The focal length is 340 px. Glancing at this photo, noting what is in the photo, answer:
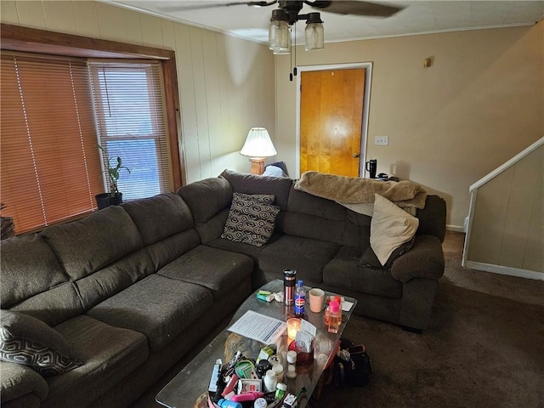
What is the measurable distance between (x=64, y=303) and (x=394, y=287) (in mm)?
2118

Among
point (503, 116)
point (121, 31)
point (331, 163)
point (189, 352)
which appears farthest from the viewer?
point (331, 163)

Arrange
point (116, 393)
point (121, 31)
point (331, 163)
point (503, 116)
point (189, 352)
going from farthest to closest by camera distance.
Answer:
1. point (331, 163)
2. point (503, 116)
3. point (121, 31)
4. point (189, 352)
5. point (116, 393)

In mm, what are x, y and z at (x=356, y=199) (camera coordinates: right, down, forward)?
(715, -40, 2863)

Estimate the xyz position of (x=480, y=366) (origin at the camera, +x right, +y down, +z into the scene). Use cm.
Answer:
(129, 101, 209)

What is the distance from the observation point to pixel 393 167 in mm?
4453

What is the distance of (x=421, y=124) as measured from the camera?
13.7 ft

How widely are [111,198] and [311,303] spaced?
2077 mm

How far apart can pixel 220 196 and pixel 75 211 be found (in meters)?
1.29

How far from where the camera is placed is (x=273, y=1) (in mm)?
2518

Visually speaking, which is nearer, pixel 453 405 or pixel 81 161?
pixel 453 405

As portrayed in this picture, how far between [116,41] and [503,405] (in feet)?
11.7

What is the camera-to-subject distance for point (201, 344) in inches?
92.0

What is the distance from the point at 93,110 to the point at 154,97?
0.57 metres

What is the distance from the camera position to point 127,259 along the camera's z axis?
7.98 ft

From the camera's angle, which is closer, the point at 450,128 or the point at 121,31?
the point at 121,31

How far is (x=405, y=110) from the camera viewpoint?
4207 millimetres

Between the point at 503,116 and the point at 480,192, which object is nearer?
the point at 480,192

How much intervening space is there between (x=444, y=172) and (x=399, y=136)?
701 millimetres

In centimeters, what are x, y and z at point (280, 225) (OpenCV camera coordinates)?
(9, 21, 324)

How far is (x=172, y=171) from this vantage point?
11.6 ft

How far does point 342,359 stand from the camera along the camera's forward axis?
1.93 metres

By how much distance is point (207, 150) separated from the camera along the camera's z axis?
12.5ft
